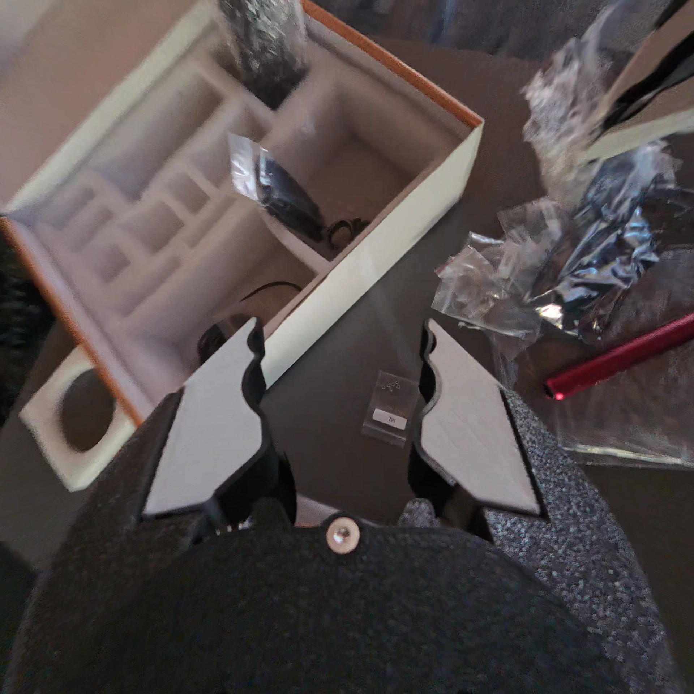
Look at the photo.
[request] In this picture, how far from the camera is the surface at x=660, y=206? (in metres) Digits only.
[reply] 0.25
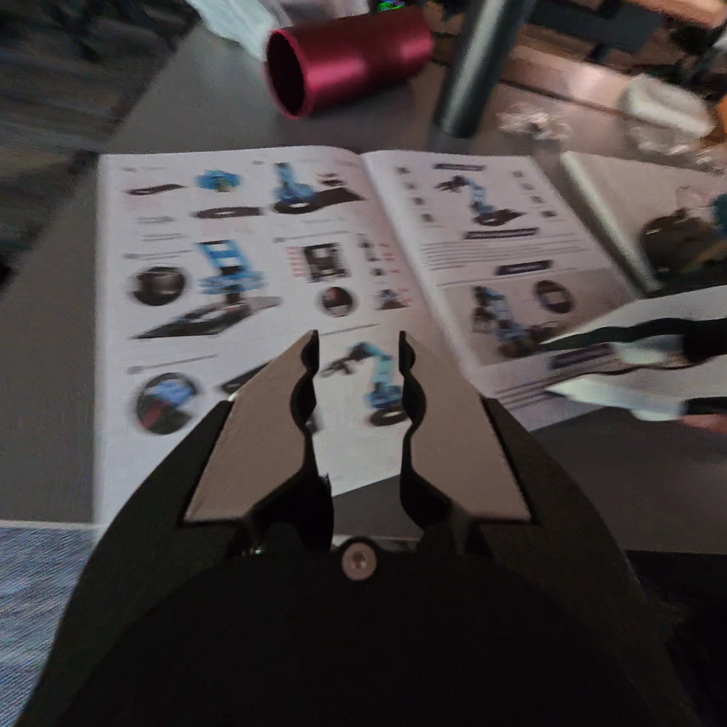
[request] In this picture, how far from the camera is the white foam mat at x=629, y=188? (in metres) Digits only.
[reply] 0.36
